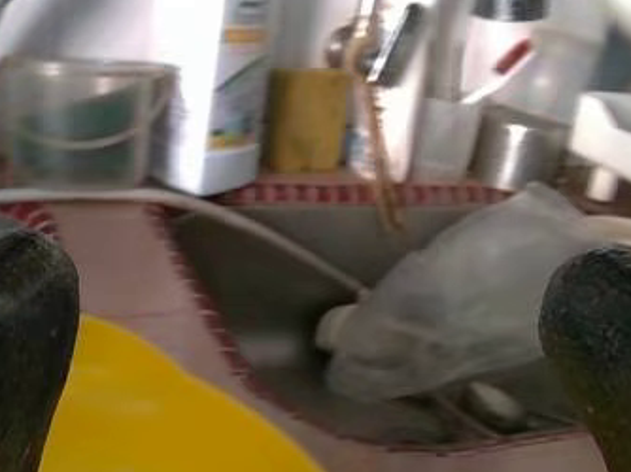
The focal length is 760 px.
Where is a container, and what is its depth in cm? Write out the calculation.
Location: (80, 119)
Opposite edges: (2, 121), (153, 127)
Size in pixels = sqrt((153 - 2)**2 + (127 - 121)**2) = 151 px
Real size ~ 10.5 cm
Depth = focal length * real size / size in pixels = 760 * 10.5 / 151 = 52.8 cm
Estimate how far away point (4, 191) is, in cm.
53.5
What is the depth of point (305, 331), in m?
0.680
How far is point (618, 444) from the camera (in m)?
0.086
